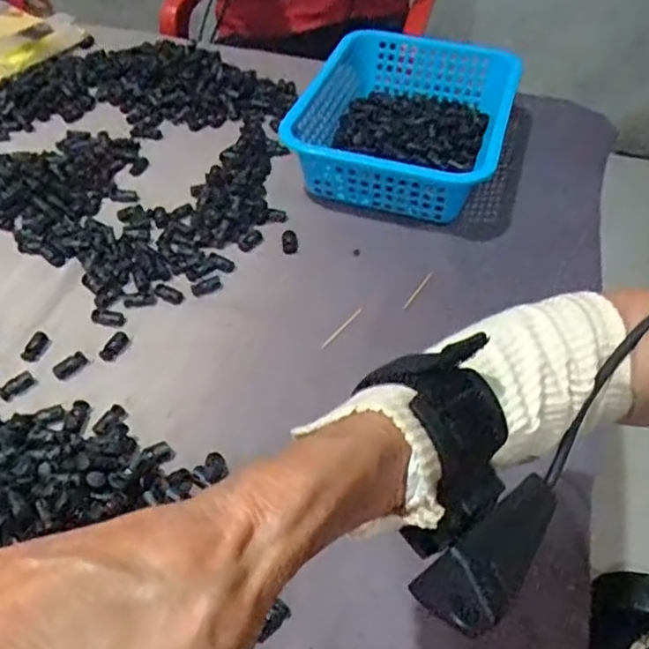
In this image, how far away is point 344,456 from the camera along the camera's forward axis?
204 millimetres

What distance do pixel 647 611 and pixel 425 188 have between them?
0.41m

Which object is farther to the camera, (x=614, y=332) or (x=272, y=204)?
(x=272, y=204)

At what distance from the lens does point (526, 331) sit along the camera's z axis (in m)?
0.28

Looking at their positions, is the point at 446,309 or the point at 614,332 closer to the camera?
the point at 614,332

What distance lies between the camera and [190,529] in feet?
0.56

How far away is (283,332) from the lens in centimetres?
58.9

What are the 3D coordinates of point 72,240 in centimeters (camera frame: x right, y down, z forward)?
(-24.7, -8.3, 63.4)

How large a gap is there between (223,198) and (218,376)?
223 mm

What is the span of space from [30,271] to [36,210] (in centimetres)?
9.5

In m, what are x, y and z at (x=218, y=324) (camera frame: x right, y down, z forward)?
(-0.097, 0.000, 0.588)

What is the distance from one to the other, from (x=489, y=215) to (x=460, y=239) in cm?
5.3

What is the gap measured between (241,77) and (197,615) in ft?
2.61

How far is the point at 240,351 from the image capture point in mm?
571

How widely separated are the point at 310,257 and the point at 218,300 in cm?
10.5

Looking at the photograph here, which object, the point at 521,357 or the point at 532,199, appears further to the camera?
the point at 532,199

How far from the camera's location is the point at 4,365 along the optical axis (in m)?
0.53

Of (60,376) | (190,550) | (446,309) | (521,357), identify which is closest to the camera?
(190,550)

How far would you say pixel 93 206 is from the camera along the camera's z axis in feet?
2.23

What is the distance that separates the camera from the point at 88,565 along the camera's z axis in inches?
6.12

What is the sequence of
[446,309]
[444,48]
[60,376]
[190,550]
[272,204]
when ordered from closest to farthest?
[190,550] < [60,376] < [446,309] < [272,204] < [444,48]

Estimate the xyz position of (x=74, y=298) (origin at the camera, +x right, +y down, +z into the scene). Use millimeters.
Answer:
(-229, -24, 590)

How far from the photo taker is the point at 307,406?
0.53 metres
